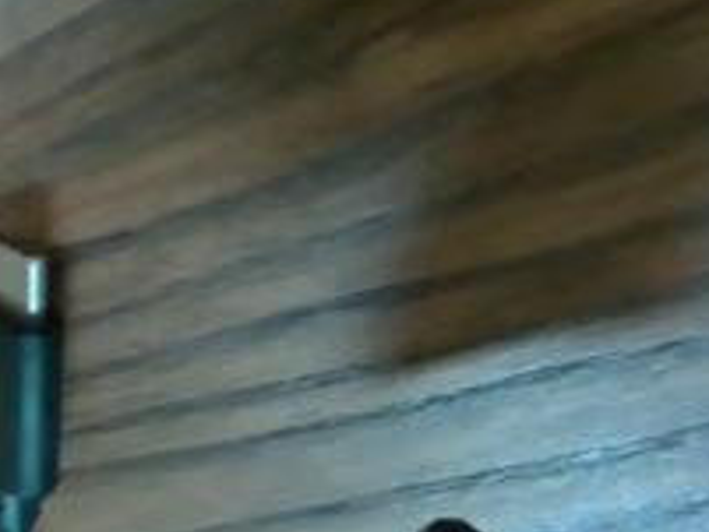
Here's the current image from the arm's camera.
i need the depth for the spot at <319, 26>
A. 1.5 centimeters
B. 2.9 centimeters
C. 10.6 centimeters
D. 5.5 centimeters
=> C
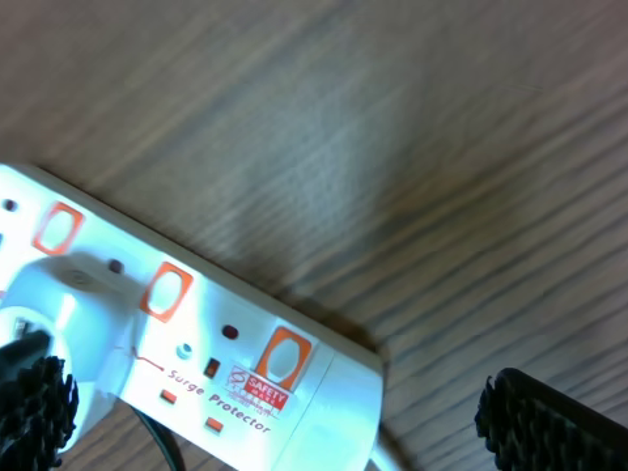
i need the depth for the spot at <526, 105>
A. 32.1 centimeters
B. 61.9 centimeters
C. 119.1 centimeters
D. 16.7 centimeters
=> D
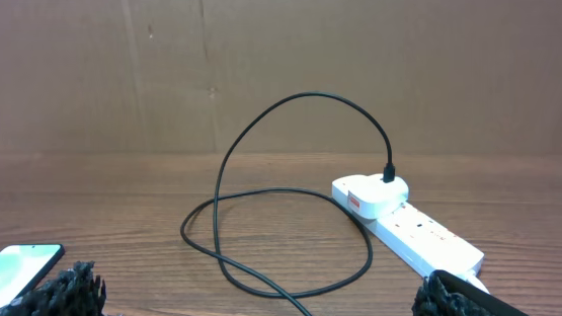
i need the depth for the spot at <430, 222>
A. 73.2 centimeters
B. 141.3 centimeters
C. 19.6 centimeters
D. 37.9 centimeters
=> D
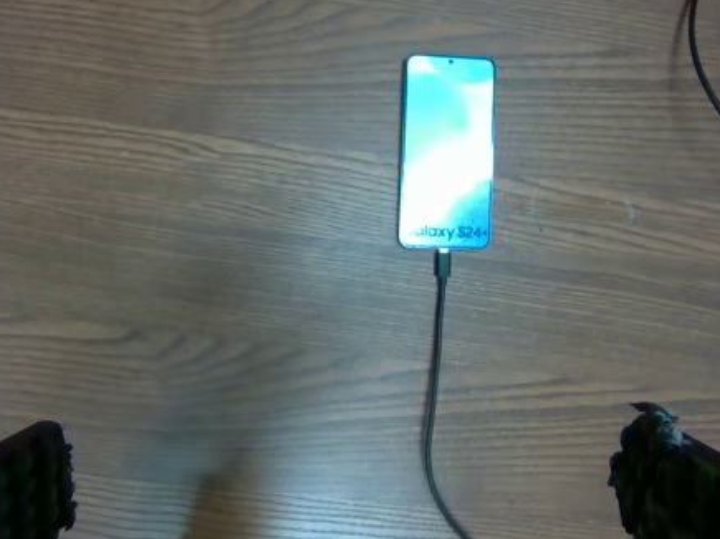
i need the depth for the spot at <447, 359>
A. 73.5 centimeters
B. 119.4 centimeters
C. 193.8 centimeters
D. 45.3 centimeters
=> D
